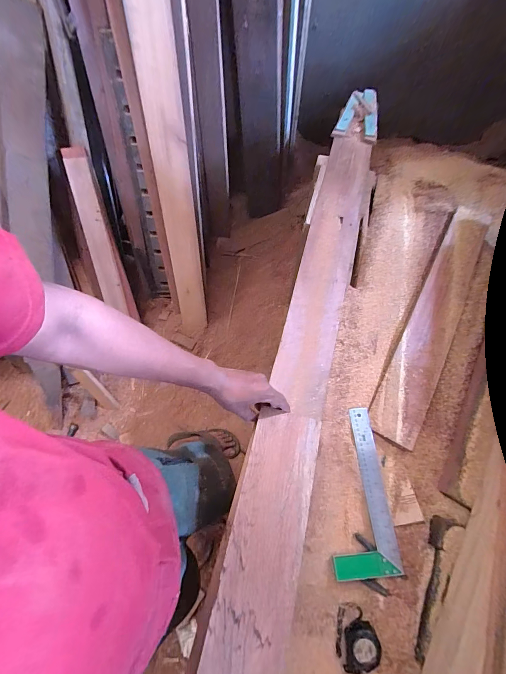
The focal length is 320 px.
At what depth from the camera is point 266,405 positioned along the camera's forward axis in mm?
576

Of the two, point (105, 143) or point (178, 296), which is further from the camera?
point (178, 296)

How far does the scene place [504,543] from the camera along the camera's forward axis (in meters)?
0.588

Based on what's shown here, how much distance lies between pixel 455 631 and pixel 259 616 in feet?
1.244

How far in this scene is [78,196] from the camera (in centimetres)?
116.2

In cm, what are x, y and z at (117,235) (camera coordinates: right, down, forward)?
(-69.6, -52.3, 164.2)

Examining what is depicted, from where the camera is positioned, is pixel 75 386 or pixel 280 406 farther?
pixel 75 386

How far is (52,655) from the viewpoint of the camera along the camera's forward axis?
0.206m

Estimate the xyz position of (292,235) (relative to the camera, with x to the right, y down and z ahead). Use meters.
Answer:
(0.199, -0.513, 1.610)

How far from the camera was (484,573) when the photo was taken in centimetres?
58.0

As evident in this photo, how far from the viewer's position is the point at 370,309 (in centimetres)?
85.4

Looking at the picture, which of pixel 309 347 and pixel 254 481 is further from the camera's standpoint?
pixel 309 347

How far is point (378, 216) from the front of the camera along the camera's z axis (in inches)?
42.30

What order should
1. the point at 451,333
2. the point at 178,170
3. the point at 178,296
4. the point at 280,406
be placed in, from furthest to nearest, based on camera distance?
the point at 178,296 > the point at 178,170 > the point at 451,333 > the point at 280,406

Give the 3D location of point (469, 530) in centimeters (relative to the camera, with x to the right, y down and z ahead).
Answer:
(42.6, 38.1, 62.9)

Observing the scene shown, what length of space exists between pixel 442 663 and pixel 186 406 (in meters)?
1.108

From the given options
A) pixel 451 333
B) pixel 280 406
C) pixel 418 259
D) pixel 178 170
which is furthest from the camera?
pixel 178 170

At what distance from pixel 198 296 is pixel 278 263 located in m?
0.444

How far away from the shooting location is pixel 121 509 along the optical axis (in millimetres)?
308

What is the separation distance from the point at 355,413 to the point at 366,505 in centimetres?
18.5

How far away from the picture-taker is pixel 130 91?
3.216ft

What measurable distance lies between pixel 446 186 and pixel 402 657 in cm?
135.1

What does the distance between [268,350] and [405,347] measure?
789 mm
